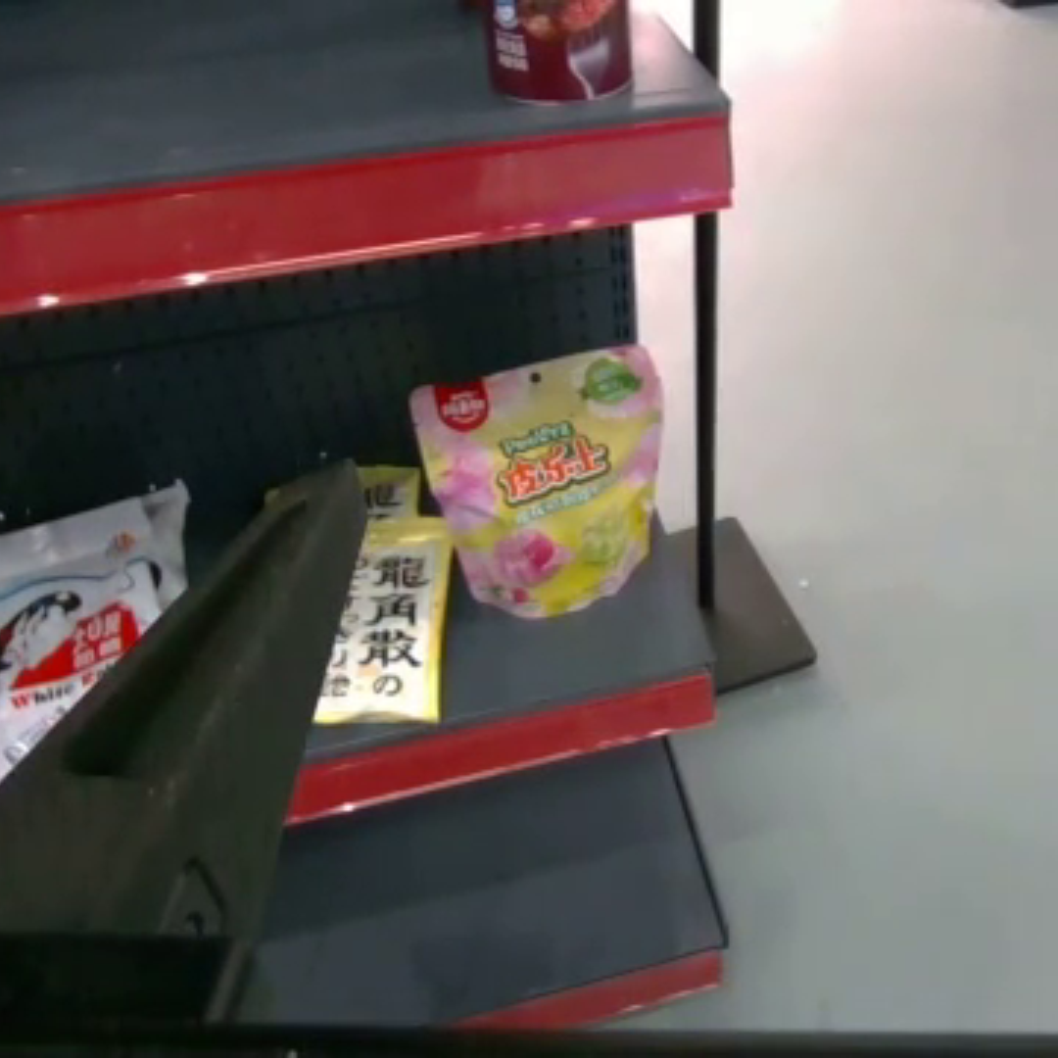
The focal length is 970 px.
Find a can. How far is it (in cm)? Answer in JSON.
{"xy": [536, 77], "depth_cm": 41.3}
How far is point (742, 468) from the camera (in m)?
1.648
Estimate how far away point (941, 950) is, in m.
1.105
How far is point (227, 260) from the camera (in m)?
0.391
